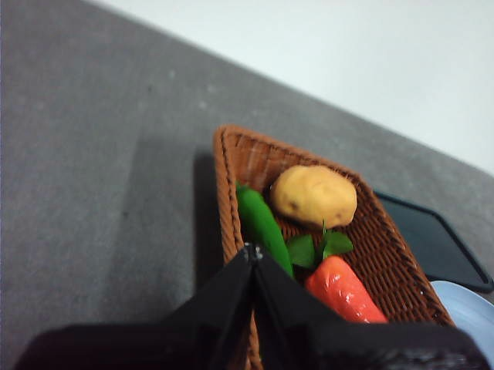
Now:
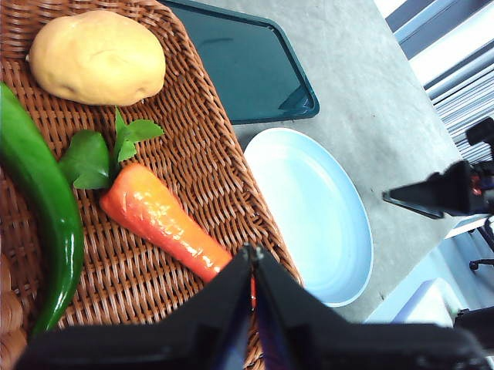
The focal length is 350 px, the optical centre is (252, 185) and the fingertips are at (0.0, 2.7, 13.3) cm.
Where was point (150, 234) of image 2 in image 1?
[344, 311]
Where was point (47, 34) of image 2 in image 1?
[288, 172]
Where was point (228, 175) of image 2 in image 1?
[411, 292]
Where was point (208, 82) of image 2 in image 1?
[389, 219]
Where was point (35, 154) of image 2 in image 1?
[274, 231]
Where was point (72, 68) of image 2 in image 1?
[300, 190]
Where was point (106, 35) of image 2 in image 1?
[324, 174]
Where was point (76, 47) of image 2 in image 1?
[305, 178]
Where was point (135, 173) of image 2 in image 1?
[337, 260]
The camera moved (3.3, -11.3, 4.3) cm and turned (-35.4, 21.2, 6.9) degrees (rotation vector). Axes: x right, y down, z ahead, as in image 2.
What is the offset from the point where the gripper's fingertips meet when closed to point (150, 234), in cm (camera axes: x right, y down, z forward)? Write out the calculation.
Match in image 1: (344, 311)
Lens distortion: small
With the camera's turn undone = (344, 311) rotated by (35.4, -21.2, -6.9) degrees = (209, 81)
Shift in y = 81 - 234 = -153 px
Pixels from centre = 81 - 185 = -104 px
Depth = (focal length × move down - pixels from centre × move ahead) / shift = (350 × (-11.3) - (-104) × 4.3) / (-153) = (-3955 - (-447.2)) / (-153) = -3507.8 / (-153) = 22.9 cm
Right of the camera = (x - centre x) × depth / focal length = (150 - 252) × 22.9 / 350 = -6.7 cm
Down from the camera = (y - centre y) × depth / focal length = (234 - 185) × 22.9 / 350 = 3.2 cm
Offset = (right, down, depth) - fingertips = (-6.7, 3.2, 22.9) - (0.0, 2.7, 13.3) = (-6.7, 0.5, 9.6) cm
Between the fingers? no
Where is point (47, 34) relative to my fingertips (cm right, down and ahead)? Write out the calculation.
Match in image 1: (288, 172)
Lens distortion: small
With the camera's turn undone = (288, 172) rotated by (35.4, -21.2, -6.9) degrees = (124, -89)
Shift in y = -89 - 34 = -123 px
Pixels from centre = -89 - 185 = -274 px
Depth = (focal length × move down - pixels from centre × move ahead) / shift = (350 × (-11.3) - (-274) × 4.3) / (-123) = (-3955 - (-1178.2)) / (-123) = -2776.8 / (-123) = 22.6 cm
Right of the camera = (x - centre x) × depth / focal length = (47 - 252) × 22.6 / 350 = -13.2 cm
Down from the camera = (y - centre y) × depth / focal length = (34 - 185) × 22.6 / 350 = -9.8 cm
Offset = (right, down, depth) - fingertips = (-13.2, -9.8, 22.6) - (0.0, 2.7, 13.3) = (-13.2, -12.5, 9.3) cm
Between the fingers? no
